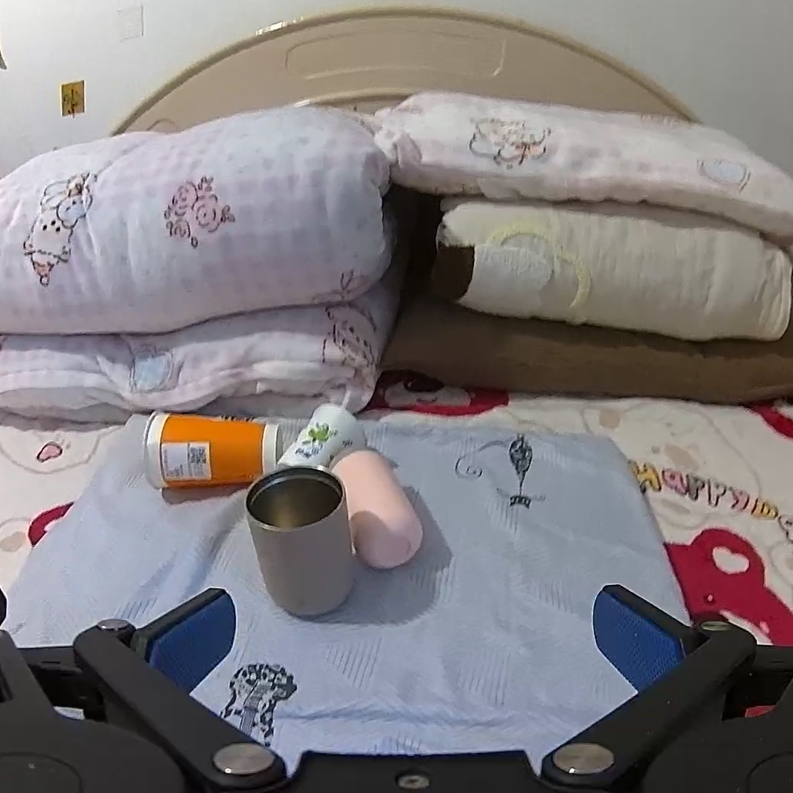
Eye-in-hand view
What's the camera's distance to the white frog-print cup at pixel 334,431, in inches? Answer: 22.2 inches.
The grey metal cup at pixel 296,507 less wide than 2 inches? Yes or no? Answer: No.
Of the grey metal cup at pixel 296,507 and the beige curved headboard at pixel 364,58, which lies nearer to the camera? Answer: The grey metal cup.
How long is the grey metal cup at pixel 296,507 from one end to the other, in inches? Answer: 4.7 inches.
For this image, determine the depth of the pale blue cloth at pixel 463,650. Give it in inches. Answer: 16.9 inches.
